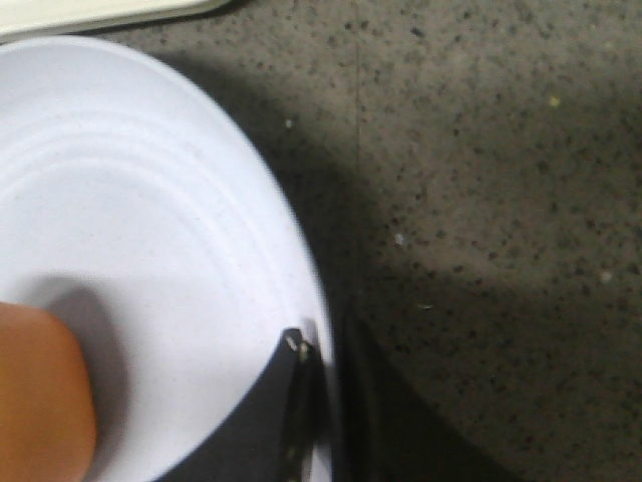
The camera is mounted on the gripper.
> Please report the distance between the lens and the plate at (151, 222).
6.3 inches
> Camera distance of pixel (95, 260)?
6.5 inches
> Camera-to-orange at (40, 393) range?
5.3 inches
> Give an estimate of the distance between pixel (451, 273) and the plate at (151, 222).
3.7 inches
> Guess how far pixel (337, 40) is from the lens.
6.1 inches
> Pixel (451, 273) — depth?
5.4 inches
